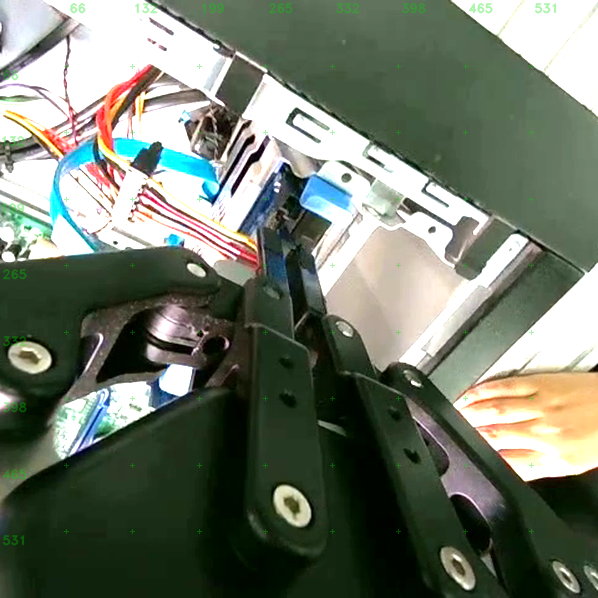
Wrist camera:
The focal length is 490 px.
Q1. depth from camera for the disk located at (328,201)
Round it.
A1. I'd say 6 inches.

